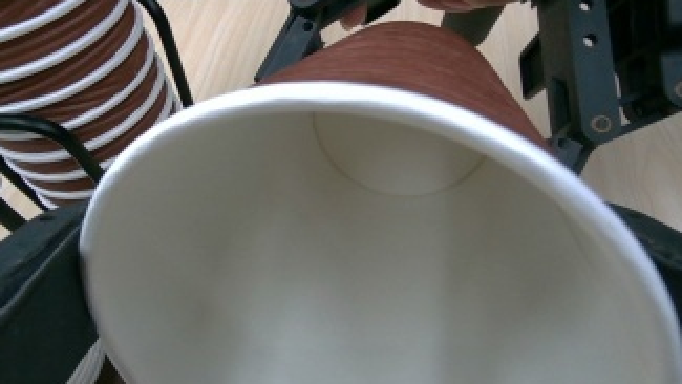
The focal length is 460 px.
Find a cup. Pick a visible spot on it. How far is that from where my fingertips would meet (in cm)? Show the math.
Where the fingertips would meet: at (332, 209), depth ≈ 11.4 cm
Cup: at (364, 269), depth ≈ 11.1 cm
Forward = object depth - fingertip depth = 11.1 - 11.4 = -0.3 cm
Right of the fingertips ≈ 0.8 cm
Down from the fingertips ≈ 1.5 cm
Straight-line distance = √(forward² + right² + down²) = √((-0.3)² + 0.8² + 1.5²) = 1.7 cm
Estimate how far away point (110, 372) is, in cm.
22.4
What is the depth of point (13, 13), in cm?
14.9
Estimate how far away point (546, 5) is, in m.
0.132
